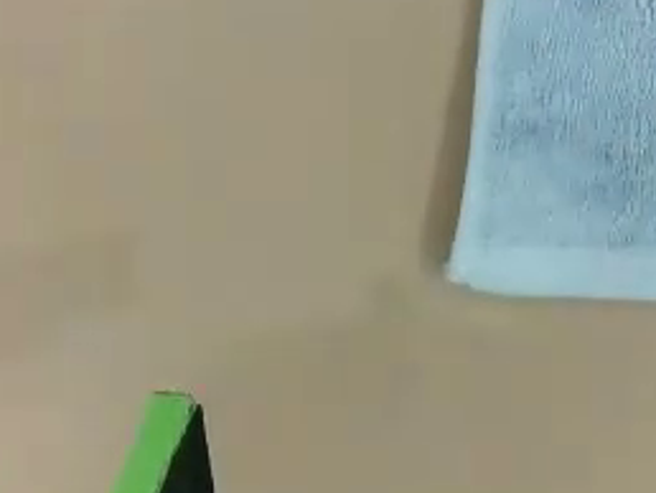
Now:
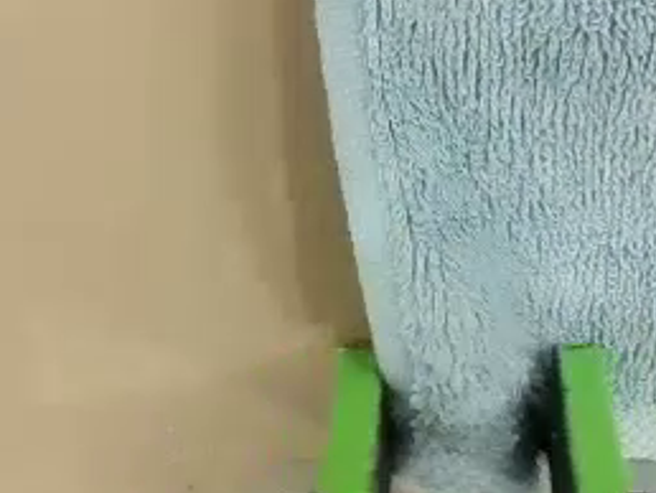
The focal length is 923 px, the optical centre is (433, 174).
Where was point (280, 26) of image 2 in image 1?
[453, 10]
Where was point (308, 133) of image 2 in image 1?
[458, 69]
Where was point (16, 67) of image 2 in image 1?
[298, 12]
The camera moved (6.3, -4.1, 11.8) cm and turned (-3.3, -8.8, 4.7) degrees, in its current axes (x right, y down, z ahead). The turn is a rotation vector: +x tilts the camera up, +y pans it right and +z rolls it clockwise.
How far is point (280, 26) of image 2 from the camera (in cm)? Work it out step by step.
Same point in image 1: (453, 10)
Lens distortion: small
Corrected for the turn = (453, 10) rotated by (3.3, 8.8, -4.7) degrees = (581, -55)
Parallax in x = 581 − 280 = 301 px
Pixels from centre = 581 − 433 = 148 px
Depth = (focal length × move right − pixels from centre × move ahead) ÷ parallax = (923 × 6.3 − 148 × 11.8) ÷ 301 = (5814.9 − 1746.4) ÷ 301 = 4068.5 ÷ 301 = 13.5 cm
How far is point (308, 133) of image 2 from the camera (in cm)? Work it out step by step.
Same point in image 1: (458, 69)
Lens distortion: small
Corrected for the turn = (458, 69) rotated by (3.3, 8.8, -4.7) degrees = (591, 5)
Parallax in x = 591 − 308 = 283 px
Pixels from centre = 591 − 433 = 158 px
Depth = (focal length × move right − pixels from centre × move ahead) ÷ parallax = (923 × 6.3 − 158 × 11.8) ÷ 283 = (5814.9 − 1864.4) ÷ 283 = 3950.5 ÷ 283 = 14.0 cm
